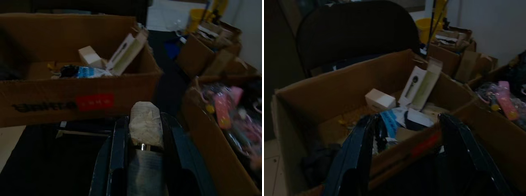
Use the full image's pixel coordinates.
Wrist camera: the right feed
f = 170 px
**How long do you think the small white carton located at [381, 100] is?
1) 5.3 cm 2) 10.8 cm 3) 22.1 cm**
2

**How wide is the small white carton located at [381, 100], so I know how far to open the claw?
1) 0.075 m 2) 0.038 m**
1

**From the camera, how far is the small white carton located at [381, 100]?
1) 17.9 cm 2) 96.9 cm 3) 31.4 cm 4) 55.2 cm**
4

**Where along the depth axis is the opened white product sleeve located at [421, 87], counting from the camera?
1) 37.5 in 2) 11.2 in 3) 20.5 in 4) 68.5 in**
3

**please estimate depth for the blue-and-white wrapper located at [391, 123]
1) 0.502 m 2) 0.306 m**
1

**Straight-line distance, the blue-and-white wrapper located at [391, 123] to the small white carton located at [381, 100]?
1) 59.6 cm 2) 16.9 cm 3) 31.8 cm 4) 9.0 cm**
4

